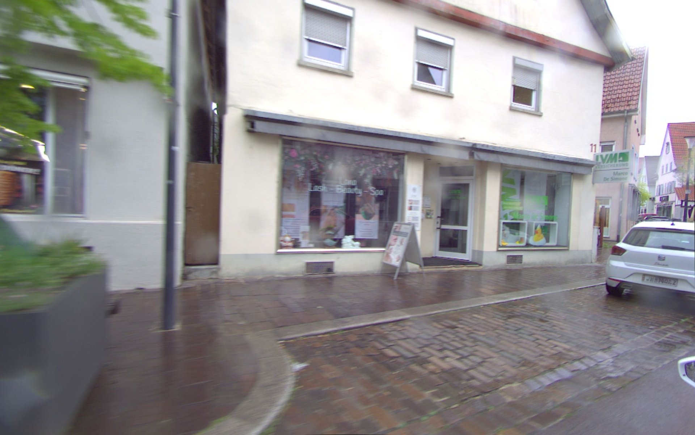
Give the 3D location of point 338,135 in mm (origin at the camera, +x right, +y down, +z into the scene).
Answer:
(-222, -1635, 7185)

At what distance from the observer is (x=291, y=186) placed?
7685 mm

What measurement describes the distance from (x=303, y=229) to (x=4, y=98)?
4.87m

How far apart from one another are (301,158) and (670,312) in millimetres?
6986

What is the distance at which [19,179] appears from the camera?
5.04m

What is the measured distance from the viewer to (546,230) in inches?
420

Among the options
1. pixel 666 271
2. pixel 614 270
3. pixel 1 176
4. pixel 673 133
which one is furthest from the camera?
pixel 673 133

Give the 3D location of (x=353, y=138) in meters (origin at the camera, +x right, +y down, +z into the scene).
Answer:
(0.06, -1.58, 7.21)

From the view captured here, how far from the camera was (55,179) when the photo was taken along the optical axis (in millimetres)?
5411

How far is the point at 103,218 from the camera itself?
5.33 meters

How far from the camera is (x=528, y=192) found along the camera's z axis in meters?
10.1

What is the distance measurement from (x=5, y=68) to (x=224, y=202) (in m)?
3.65

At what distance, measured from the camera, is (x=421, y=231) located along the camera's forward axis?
9.90 metres

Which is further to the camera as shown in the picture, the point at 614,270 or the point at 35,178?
the point at 614,270

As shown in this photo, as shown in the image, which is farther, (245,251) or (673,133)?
(673,133)

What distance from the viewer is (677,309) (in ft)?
19.2

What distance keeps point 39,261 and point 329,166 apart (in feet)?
18.9

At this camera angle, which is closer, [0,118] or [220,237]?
[0,118]

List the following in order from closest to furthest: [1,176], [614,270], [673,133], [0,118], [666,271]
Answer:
[0,118]
[1,176]
[666,271]
[614,270]
[673,133]

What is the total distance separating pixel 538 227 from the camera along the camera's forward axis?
34.4 ft

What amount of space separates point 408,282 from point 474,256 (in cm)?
241

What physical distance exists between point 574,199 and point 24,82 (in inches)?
473

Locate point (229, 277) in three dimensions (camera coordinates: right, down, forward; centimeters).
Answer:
(-220, 100, 651)
